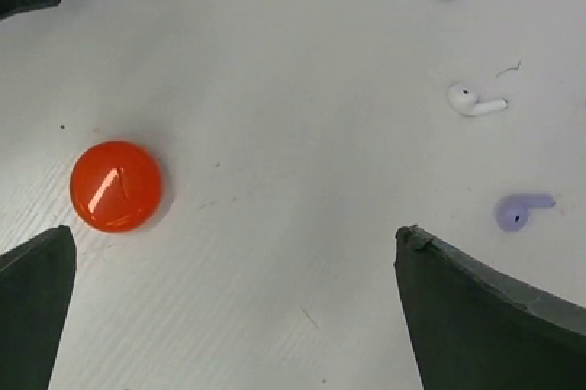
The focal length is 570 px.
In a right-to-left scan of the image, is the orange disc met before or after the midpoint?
after
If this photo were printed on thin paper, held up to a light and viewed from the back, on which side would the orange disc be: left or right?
right
